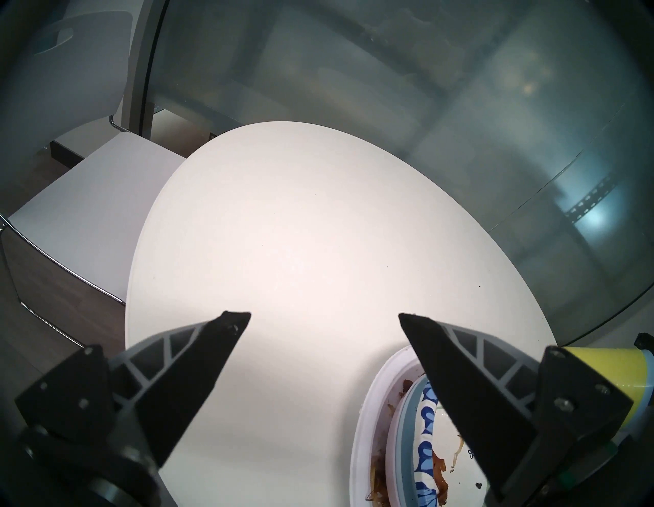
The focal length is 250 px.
the spot at (368, 477)-the spot at (403, 150) closer to camera - the spot at (368, 477)
the spot at (241, 183) z-depth - 303 millimeters
the light-blue plate at (401, 428) range from camera - 172 millimeters
straight-line distance the spot at (422, 152) to the light-blue plate at (401, 428) - 804 millimeters
greater camera distance (the spot at (177, 125), the spot at (426, 160)) - the spot at (177, 125)
the spot at (422, 152) camera distance - 780 millimeters
the spot at (210, 317) distance to camera - 192 millimeters
est. distance the spot at (368, 477) to the spot at (177, 125) - 1209 millimeters
